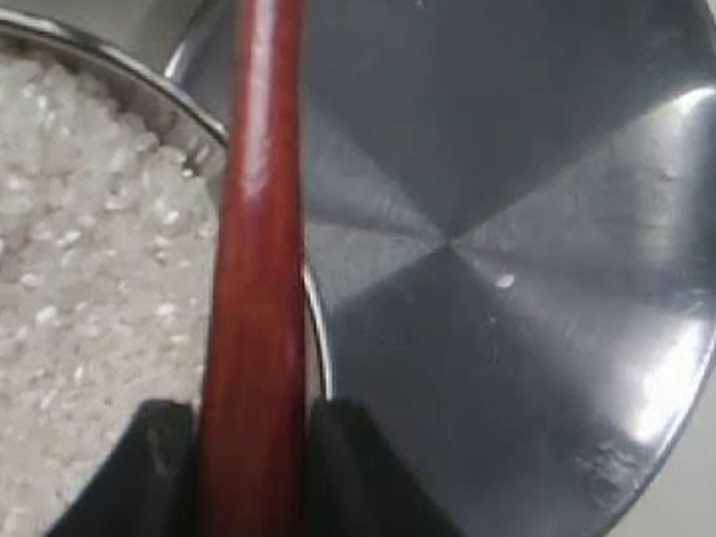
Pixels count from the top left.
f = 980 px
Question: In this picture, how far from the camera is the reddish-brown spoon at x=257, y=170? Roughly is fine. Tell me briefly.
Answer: Roughly 11 cm.

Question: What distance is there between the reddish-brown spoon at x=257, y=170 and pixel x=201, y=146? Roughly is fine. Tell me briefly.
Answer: Looks like 6 cm.

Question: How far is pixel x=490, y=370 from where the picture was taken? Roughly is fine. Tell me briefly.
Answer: Somewhere near 28 cm.

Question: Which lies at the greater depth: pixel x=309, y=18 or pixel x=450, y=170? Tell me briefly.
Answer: Pixel x=450, y=170, by depth.

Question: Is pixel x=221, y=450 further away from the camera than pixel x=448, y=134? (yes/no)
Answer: no

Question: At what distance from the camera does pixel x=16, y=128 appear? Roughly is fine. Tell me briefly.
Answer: The camera is 14 cm from pixel x=16, y=128.

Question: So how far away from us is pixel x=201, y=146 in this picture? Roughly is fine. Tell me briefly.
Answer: Approximately 17 cm.

